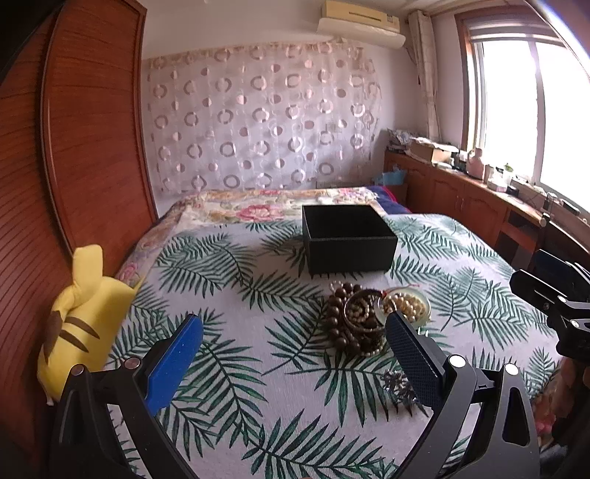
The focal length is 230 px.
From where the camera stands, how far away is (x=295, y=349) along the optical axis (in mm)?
219

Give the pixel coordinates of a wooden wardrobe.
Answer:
(74, 147)

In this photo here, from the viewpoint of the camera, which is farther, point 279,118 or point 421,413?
point 279,118

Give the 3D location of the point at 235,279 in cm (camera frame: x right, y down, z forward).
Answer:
(-8.5, 4.0, 31.5)

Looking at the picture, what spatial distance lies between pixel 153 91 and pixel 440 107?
108.93 inches

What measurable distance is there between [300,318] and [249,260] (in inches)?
5.50

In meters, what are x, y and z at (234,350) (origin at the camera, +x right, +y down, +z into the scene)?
(-0.063, 0.104, 0.215)

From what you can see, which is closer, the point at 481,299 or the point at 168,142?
the point at 481,299

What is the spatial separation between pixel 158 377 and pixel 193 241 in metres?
0.381

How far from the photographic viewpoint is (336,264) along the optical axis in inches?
12.22

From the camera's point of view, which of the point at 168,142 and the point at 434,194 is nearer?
the point at 434,194

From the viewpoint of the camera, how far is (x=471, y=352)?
0.184 meters

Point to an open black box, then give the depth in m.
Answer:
(346, 240), 0.289 m

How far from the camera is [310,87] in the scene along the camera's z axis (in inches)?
67.00

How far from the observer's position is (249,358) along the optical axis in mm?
208

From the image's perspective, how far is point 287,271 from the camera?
1.080 ft

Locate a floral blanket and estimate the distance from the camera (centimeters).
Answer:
(266,205), 133.9 centimeters

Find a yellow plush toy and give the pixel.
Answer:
(79, 316)

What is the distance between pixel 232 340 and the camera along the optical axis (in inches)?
8.89

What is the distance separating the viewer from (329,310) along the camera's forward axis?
24.5cm

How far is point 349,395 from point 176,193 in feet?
7.659
